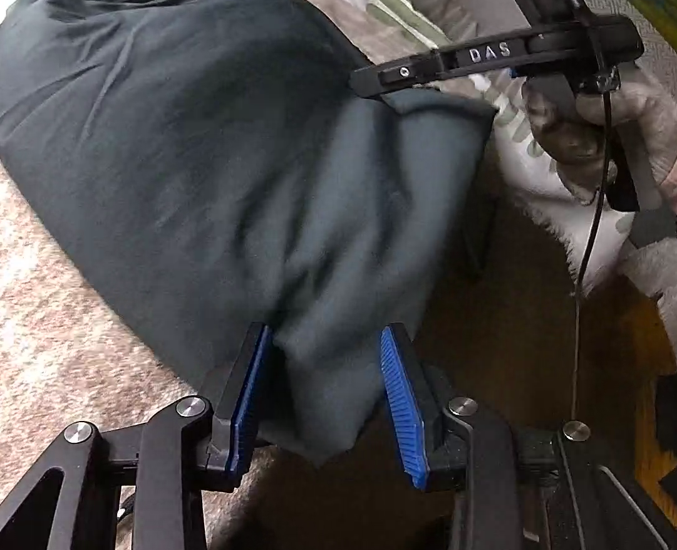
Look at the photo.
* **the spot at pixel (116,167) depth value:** 12 cm
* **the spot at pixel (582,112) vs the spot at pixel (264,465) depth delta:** 3 cm
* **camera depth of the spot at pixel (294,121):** 16 cm
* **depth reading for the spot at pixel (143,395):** 11 cm
